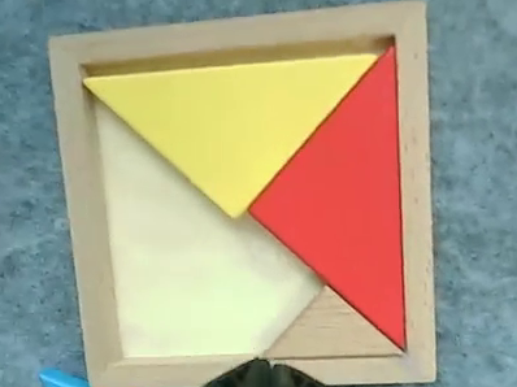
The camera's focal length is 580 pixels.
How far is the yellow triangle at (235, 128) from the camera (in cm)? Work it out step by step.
Actual size ≈ 4.5 cm
Edges: (230, 65), (242, 214)
Apparent size = sqrt((242 - 230)^2 + (214 - 65)^2) = 149 px
Distance = focal length * actual size / apparent size = 580 * 4.5 / 149 = 17.5 cm
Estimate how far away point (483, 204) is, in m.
0.183
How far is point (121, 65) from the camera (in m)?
0.185
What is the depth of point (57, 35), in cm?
19.5
